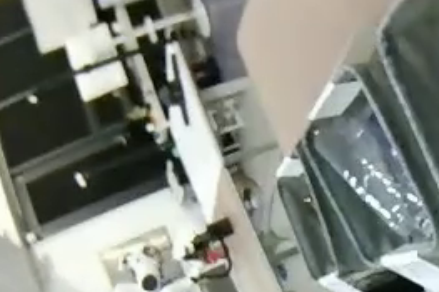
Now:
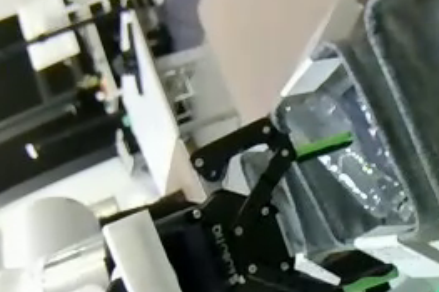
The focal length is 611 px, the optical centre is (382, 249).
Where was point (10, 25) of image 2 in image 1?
[58, 57]
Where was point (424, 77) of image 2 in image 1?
[436, 96]
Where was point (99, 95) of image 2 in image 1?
[148, 127]
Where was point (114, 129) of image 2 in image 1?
[164, 160]
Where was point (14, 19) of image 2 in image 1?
[61, 50]
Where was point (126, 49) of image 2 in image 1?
[171, 79]
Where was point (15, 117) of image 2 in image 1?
[65, 147]
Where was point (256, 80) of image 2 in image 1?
[291, 107]
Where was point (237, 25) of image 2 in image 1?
[272, 54]
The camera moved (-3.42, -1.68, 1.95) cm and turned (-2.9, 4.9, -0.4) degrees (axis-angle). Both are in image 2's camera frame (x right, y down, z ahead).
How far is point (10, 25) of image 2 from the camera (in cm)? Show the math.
Match in image 1: (58, 57)
Lens distortion: too large to triangulate
Estimated depth ≈ 437.9 cm
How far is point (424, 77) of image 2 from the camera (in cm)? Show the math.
Match in image 1: (436, 96)
Lens distortion: too large to triangulate
Estimated depth ≈ 53.7 cm
